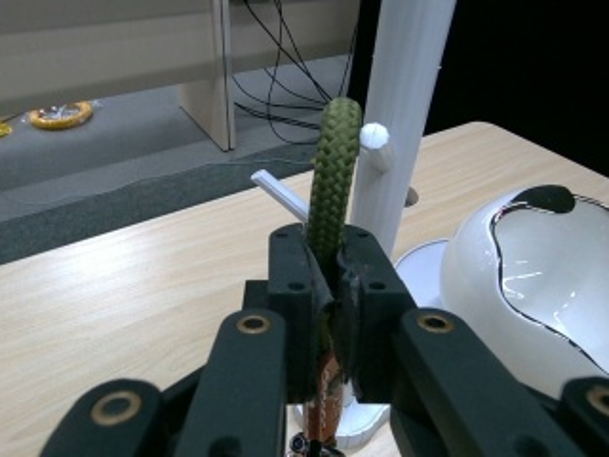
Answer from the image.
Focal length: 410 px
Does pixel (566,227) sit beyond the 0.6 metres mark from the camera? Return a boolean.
false
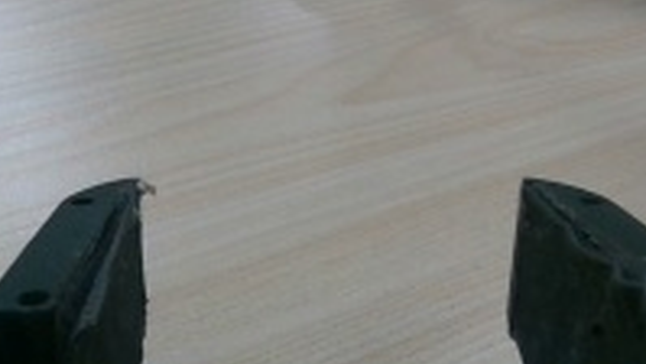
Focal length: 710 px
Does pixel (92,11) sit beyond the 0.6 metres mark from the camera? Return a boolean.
false
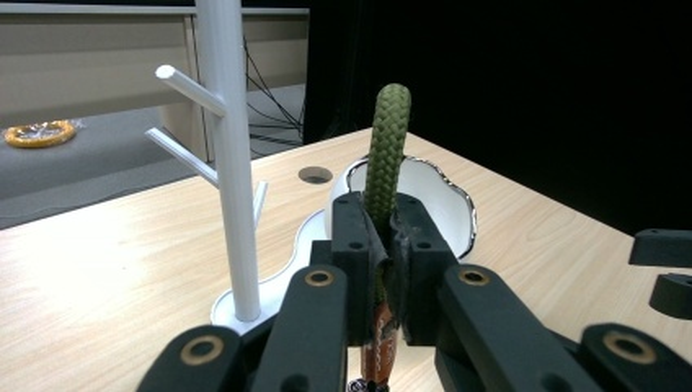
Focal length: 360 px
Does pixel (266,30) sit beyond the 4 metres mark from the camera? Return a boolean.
false
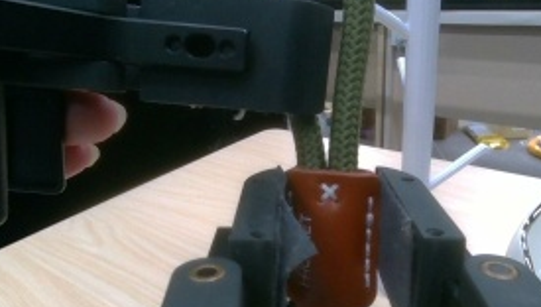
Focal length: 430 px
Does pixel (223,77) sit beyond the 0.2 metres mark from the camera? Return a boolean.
false
